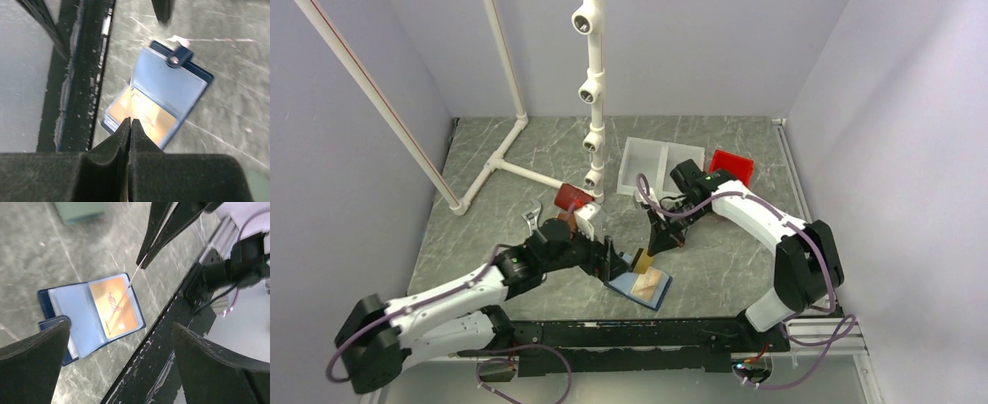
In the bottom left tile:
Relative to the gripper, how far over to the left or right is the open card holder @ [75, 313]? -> 6.3cm to the left
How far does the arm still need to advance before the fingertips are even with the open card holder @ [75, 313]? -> roughly 6.1cm
